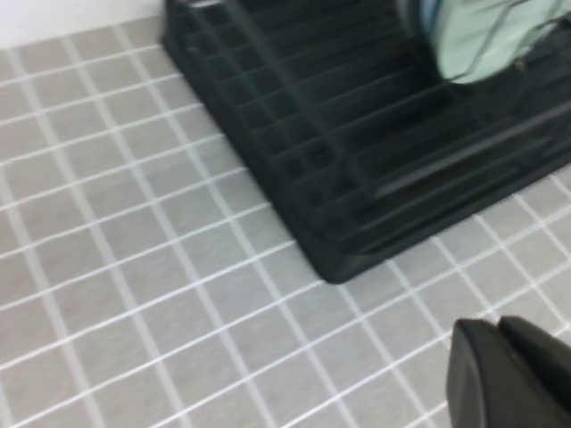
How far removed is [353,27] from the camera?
57.1cm

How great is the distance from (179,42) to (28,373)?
31.6 cm

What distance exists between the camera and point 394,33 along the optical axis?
22.56 inches

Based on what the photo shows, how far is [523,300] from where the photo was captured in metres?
0.439

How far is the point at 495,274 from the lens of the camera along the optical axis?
44.9 centimetres

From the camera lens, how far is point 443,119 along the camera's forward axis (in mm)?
523

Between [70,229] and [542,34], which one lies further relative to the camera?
[542,34]

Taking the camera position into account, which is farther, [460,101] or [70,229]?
[460,101]

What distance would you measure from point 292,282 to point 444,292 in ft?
0.405

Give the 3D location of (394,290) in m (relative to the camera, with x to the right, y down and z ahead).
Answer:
(0.090, 0.055, 0.429)

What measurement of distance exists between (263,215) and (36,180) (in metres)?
0.185

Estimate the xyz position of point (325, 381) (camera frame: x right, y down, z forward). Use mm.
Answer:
(31, 114, 384)

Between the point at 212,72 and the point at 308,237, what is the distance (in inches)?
7.45

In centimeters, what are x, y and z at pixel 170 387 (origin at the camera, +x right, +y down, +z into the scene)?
(-7.6, 11.3, 36.9)

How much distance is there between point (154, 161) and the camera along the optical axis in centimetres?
46.4

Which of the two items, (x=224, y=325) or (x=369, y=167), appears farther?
(x=369, y=167)

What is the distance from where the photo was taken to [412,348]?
1.331ft

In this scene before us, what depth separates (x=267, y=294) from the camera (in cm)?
41.3

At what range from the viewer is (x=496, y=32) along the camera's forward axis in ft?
1.557

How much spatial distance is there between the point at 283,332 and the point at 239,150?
0.168 m

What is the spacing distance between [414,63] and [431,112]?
64mm
